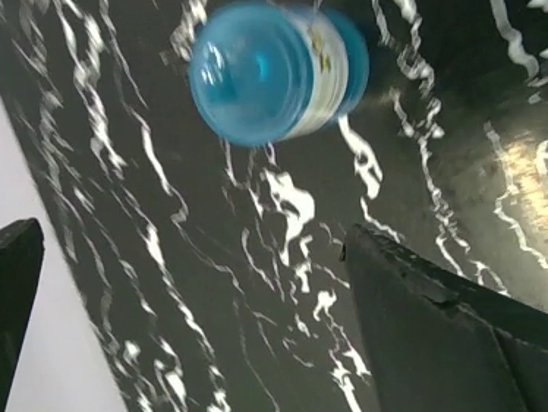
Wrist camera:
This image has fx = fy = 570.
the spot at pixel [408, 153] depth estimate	303 millimetres
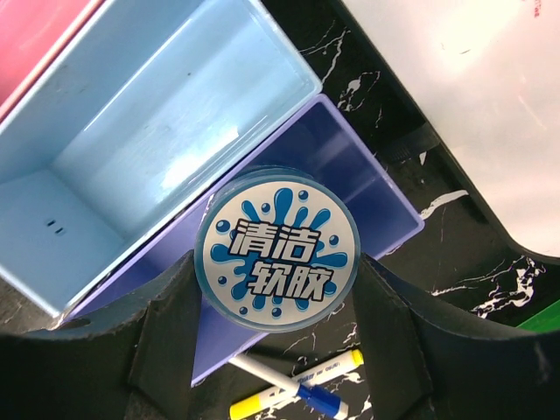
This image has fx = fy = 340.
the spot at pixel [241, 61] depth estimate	191 millimetres
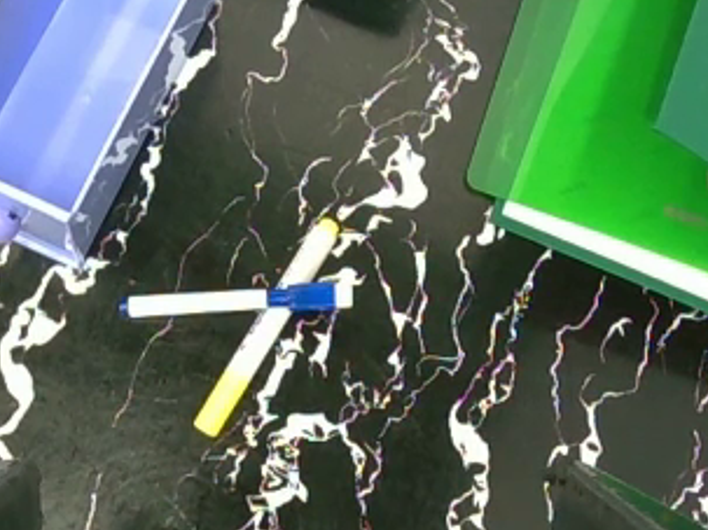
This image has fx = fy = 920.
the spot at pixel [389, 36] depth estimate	512 millimetres
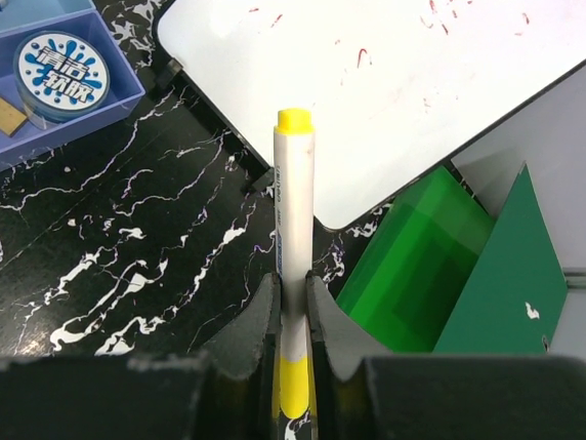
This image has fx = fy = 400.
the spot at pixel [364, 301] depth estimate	513 millimetres
